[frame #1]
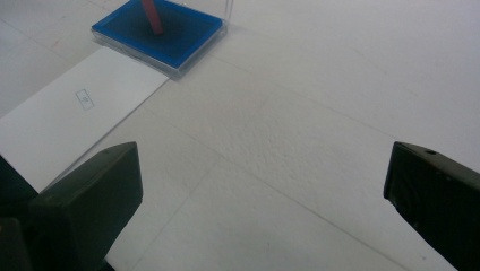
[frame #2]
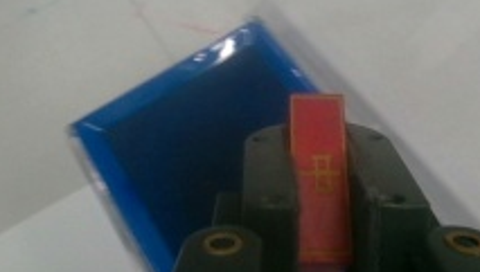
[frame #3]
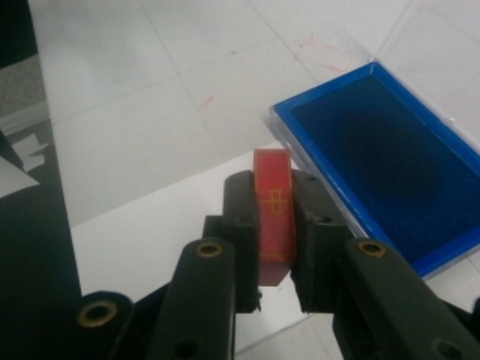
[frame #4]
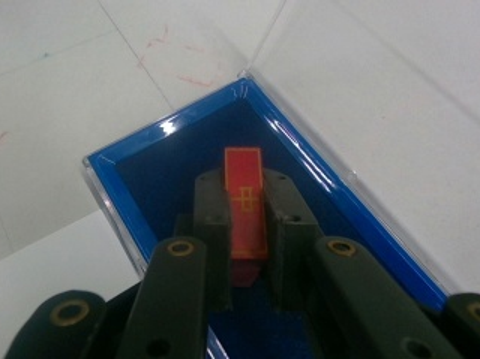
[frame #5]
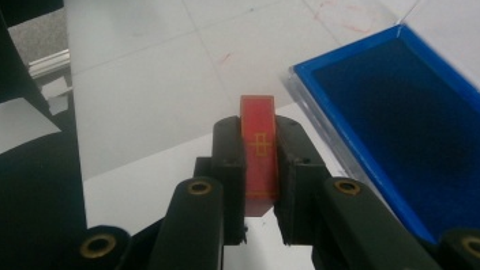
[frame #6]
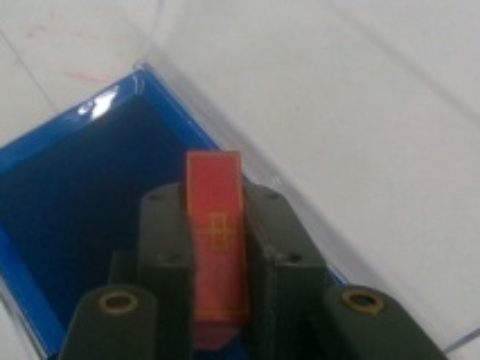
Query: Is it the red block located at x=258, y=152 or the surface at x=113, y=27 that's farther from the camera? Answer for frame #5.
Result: the surface at x=113, y=27
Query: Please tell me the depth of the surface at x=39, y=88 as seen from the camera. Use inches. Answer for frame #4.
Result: about 6.3 in
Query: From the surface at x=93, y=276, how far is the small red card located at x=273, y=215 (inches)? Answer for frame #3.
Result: about 5.7 in
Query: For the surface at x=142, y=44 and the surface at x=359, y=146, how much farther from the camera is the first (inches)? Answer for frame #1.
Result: about 2.3 in
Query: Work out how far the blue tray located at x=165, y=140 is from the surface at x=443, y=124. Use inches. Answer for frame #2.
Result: about 4.1 in
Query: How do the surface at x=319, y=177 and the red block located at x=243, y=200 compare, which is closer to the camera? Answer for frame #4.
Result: the red block located at x=243, y=200
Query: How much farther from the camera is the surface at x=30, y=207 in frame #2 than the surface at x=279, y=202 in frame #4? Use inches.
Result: 4.1 in
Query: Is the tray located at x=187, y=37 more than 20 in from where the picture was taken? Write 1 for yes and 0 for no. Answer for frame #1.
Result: 0
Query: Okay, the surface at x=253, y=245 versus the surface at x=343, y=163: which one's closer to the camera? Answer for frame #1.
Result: the surface at x=253, y=245
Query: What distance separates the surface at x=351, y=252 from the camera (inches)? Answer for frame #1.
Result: about 6.4 in
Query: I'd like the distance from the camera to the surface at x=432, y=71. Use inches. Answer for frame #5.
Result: about 7.1 in
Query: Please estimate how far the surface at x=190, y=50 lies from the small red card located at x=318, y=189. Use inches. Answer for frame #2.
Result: about 5.4 in
